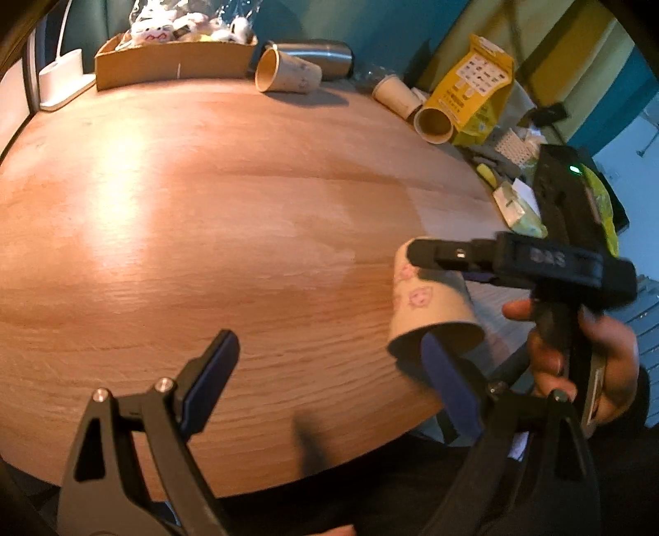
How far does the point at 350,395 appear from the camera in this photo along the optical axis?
0.523 feet

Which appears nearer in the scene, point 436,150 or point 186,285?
point 186,285

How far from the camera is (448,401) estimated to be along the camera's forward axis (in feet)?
0.27

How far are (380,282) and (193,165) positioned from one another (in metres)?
0.20

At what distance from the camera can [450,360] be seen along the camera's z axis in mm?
87

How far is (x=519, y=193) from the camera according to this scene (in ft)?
1.18

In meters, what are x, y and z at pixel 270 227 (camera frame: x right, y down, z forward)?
(-0.047, -0.032, 0.196)

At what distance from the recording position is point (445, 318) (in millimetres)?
141

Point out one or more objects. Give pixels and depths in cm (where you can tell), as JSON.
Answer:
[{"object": "cup", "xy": [428, 300], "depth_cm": 15.4}, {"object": "wooden table", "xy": [205, 227], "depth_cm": 17.3}, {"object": "yellow bag", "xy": [477, 86], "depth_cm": 35.6}, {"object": "cardboard box", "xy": [173, 62]}]

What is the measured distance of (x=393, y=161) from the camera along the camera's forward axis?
320mm

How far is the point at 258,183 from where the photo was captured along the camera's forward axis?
0.695 ft

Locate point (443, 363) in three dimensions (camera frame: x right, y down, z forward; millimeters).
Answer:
(47, 39, 91)

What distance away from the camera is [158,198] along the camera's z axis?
165mm

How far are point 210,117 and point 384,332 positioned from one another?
29.2 cm

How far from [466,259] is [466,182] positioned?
1.139 feet

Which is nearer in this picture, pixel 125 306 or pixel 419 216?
pixel 125 306

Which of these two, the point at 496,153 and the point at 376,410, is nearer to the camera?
the point at 376,410

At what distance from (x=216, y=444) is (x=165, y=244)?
13.9cm
